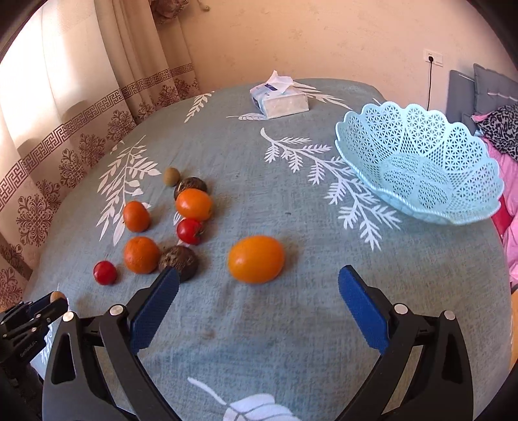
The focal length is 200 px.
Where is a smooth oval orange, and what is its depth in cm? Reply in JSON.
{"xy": [193, 202], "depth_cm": 19.5}
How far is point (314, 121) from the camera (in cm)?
31.9
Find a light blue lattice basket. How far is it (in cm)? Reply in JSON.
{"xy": [425, 164], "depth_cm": 18.7}
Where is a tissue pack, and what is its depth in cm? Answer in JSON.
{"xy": [275, 97], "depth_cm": 32.7}
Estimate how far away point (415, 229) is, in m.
0.149
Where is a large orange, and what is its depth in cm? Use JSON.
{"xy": [256, 259], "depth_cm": 13.8}
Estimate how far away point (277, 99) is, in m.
0.332
